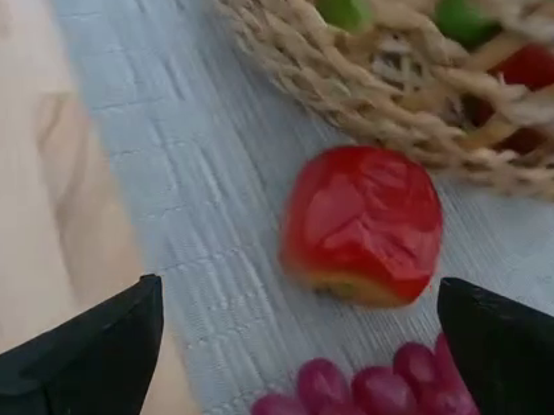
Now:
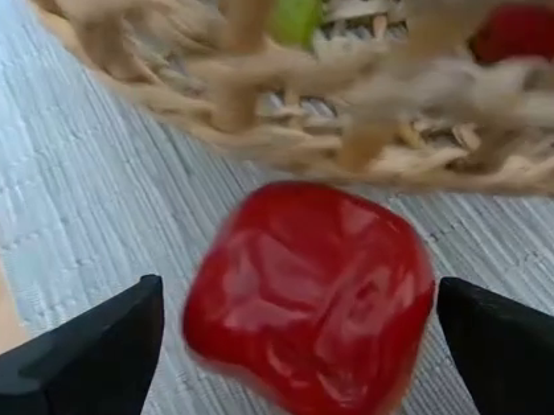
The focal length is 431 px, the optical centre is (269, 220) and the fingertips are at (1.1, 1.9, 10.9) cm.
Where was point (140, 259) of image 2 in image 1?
[229, 191]
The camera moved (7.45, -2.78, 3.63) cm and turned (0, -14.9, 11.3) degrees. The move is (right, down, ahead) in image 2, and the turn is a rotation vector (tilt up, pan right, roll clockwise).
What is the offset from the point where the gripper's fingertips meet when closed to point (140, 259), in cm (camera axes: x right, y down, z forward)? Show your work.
Match in image 1: (229, 191)
Lens distortion: small
With the camera's turn undone = (229, 191) rotated by (0, 14.9, -11.3) degrees = (336, 188)
Disparity in x = 336 − 140 = 196 px
Pixels from centre = 336 − 269 = 67 px
Depth = (focal length × move right − pixels from centre × move ahead) / disparity = (431 × 7.45 − 67 × 3.63) / 196 = (3210.95 − 243.21) / 196 = 2967.74 / 196 = 15.1 cm
Right of the camera = (x − centre x) × depth / focal length = (140 − 269) × 15.1 / 431 = -4.5 cm
Down from the camera = (y − centre y) × depth / focal length = (259 − 220) × 15.1 / 431 = 1.4 cm
Offset = (right, down, depth) − fingertips = (-4.5, 1.4, 15.1) − (1.1, 1.9, 10.9) = (-5.6, -0.5, 4.2) cm
If I closed now, would that point be between the fingertips? no
